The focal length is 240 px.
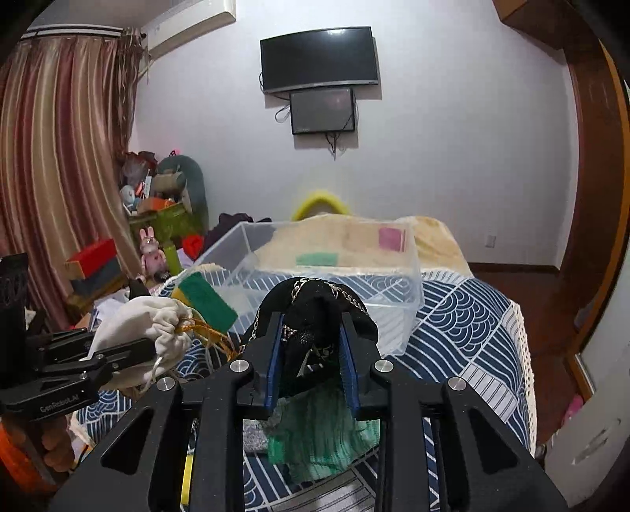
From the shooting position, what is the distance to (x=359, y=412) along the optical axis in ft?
0.21

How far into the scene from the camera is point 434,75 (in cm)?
103.7

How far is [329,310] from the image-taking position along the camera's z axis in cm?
11.0

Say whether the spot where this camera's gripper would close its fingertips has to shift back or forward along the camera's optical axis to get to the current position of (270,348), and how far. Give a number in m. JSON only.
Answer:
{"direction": "back", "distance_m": 0.040}

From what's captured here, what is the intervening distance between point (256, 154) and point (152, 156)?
0.93 meters

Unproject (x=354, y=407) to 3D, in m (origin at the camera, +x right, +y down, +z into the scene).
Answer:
(0.014, 0.045, 0.065)

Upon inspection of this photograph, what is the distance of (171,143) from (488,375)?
2.22 metres

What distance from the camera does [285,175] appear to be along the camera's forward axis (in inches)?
62.17

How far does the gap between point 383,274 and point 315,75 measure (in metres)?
1.42

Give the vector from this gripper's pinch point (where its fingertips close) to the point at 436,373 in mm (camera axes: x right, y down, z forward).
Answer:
(119, 69, 60)

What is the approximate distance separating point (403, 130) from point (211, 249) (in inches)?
56.94

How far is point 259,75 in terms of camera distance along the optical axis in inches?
49.77

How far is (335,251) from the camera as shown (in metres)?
0.35

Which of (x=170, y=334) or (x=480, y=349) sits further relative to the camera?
(x=480, y=349)

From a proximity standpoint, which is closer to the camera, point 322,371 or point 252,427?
point 322,371

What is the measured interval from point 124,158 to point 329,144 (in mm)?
1692

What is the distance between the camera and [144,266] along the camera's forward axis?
1.01 m

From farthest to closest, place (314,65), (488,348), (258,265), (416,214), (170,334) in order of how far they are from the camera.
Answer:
1. (416,214)
2. (314,65)
3. (258,265)
4. (488,348)
5. (170,334)

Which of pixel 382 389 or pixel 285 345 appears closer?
pixel 382 389

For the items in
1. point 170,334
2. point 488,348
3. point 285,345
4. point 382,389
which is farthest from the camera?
point 488,348

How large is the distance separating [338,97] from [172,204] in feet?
4.27

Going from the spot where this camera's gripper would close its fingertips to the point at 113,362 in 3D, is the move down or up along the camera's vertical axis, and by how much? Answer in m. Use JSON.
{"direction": "down", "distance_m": 0.035}

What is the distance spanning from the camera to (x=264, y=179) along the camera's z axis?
1.62 metres

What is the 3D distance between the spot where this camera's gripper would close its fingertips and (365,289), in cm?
19.3

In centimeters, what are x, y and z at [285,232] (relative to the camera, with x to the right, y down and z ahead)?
(-3.3, -4.3, 35.8)

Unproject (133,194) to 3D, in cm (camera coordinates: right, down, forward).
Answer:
(-140.3, -54.4, 153.9)

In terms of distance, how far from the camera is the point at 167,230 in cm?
144.8
